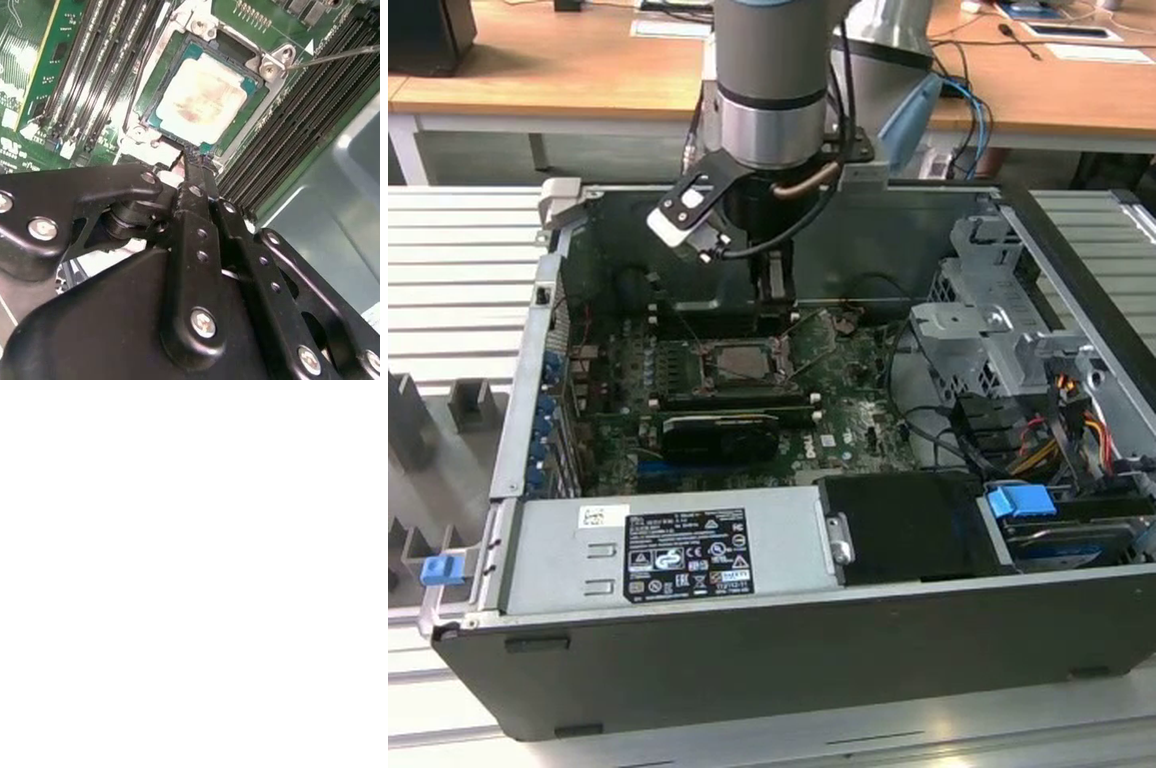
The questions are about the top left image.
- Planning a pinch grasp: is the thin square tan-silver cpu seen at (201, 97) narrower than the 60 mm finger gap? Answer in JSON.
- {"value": true}
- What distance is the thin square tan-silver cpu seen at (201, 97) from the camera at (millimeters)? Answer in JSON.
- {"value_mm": 180}
